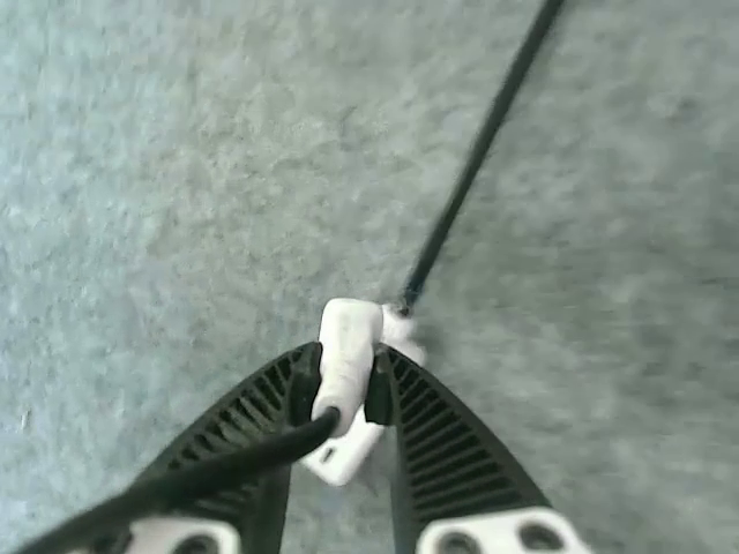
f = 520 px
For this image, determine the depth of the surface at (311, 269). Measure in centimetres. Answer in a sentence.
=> The surface at (311, 269) is at a depth of 19.6 cm.
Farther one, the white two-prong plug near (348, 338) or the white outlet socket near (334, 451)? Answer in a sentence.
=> Comparing the white two-prong plug near (348, 338) with the white outlet socket near (334, 451), the object at greater depth is the white outlet socket.
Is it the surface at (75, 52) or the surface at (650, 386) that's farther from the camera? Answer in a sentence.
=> For the surface at (75, 52) versus the surface at (650, 386), the deeper object is the surface at (75, 52).
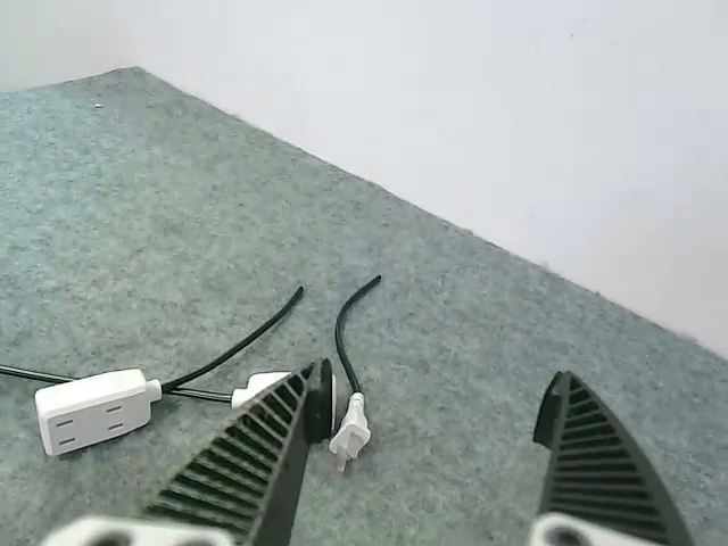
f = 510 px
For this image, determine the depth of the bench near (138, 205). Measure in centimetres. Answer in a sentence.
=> The bench near (138, 205) is at a depth of 41.8 cm.
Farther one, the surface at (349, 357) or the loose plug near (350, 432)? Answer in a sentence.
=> Comparing the surface at (349, 357) with the loose plug near (350, 432), the object at greater depth is the surface at (349, 357).
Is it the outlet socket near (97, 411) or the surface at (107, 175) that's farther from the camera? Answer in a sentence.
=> For the outlet socket near (97, 411) versus the surface at (107, 175), the deeper object is the surface at (107, 175).
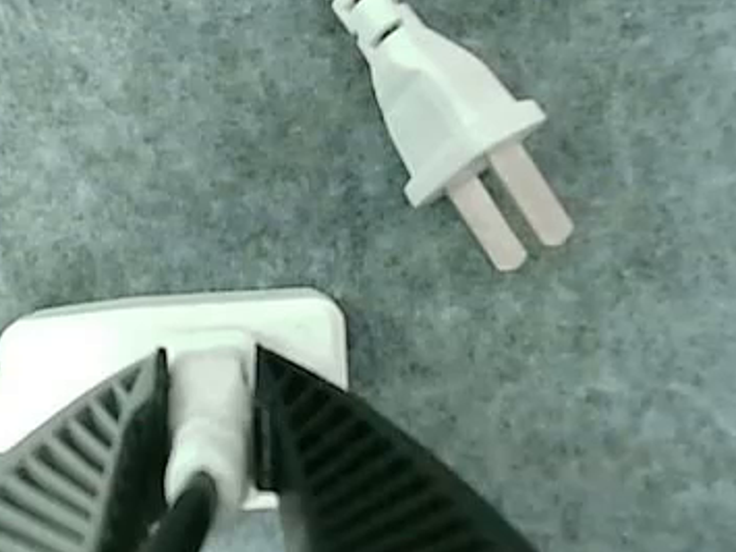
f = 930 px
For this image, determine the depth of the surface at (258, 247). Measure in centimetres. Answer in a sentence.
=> The surface at (258, 247) is at a depth of 14.9 cm.
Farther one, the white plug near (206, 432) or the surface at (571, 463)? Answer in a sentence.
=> Comparing the white plug near (206, 432) with the surface at (571, 463), the object at greater depth is the surface at (571, 463).
